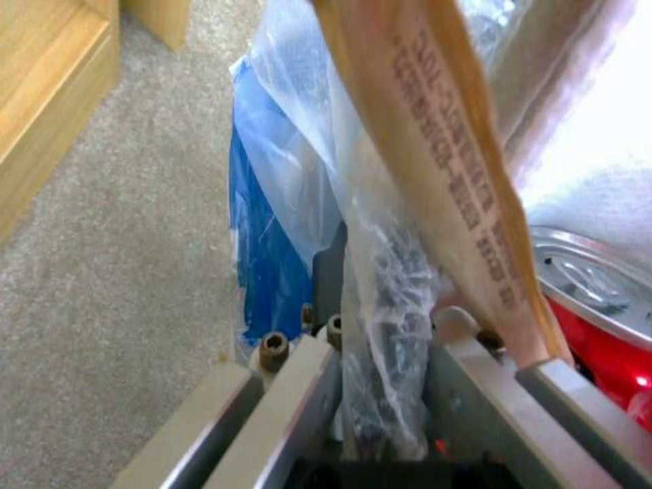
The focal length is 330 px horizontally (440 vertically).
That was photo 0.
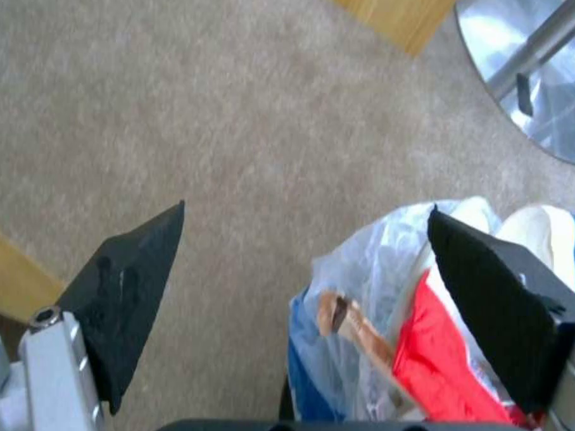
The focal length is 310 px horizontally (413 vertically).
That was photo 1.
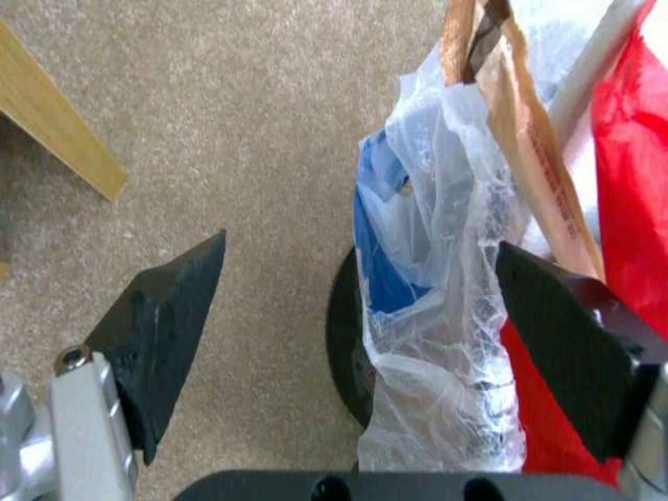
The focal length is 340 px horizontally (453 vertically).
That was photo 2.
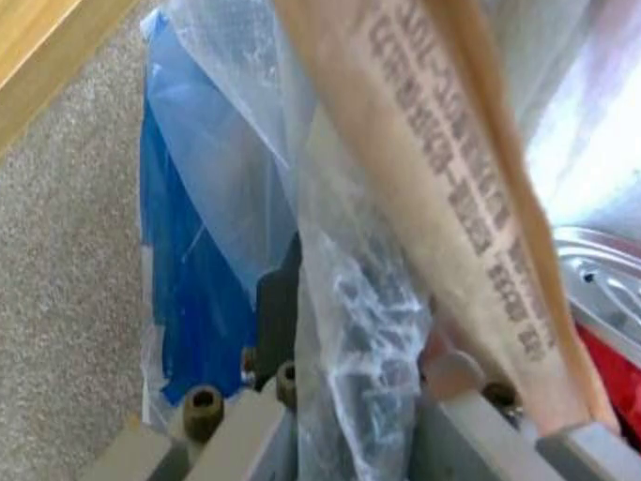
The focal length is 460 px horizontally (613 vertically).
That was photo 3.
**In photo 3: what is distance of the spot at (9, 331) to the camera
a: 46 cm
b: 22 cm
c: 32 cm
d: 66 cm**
c: 32 cm

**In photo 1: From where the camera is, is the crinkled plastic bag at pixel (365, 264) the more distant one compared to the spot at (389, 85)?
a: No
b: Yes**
a: No

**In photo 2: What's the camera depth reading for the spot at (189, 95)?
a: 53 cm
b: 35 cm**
b: 35 cm

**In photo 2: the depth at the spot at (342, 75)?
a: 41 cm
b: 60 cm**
a: 41 cm

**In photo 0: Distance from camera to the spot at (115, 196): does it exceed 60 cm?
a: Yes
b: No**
b: No

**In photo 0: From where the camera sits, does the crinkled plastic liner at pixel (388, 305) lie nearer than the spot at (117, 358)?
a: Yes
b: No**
a: Yes

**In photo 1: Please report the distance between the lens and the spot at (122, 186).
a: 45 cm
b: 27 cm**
a: 45 cm

